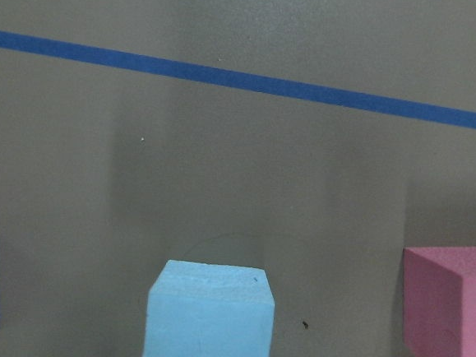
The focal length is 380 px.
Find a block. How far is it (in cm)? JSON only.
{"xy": [210, 311], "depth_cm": 16.9}
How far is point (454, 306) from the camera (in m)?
0.180
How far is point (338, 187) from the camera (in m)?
0.233
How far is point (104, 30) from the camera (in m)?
0.231
